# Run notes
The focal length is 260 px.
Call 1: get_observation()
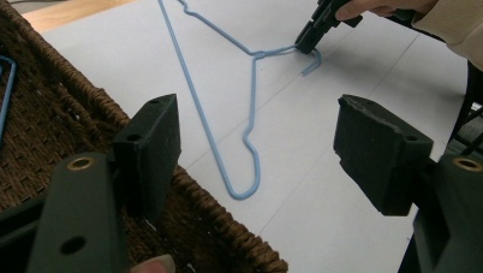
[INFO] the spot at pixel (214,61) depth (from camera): 36.1 centimeters
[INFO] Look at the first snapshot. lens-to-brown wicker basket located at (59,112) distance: 22.0 centimeters
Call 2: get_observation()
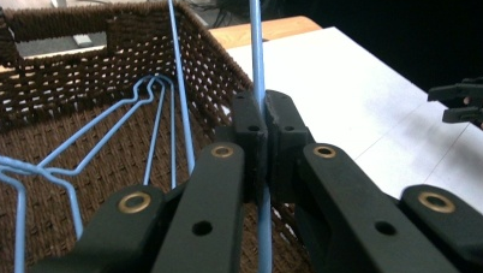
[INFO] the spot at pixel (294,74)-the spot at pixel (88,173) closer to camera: The spot at pixel (88,173)
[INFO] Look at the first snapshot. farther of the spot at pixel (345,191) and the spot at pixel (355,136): The spot at pixel (345,191)
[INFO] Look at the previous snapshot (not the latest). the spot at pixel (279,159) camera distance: 27.7 centimeters
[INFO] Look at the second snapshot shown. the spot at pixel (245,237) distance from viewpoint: 26.8 centimeters
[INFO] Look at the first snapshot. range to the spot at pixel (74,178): 6.8 centimeters
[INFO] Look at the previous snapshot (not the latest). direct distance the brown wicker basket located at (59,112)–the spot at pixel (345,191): 27.4 centimeters
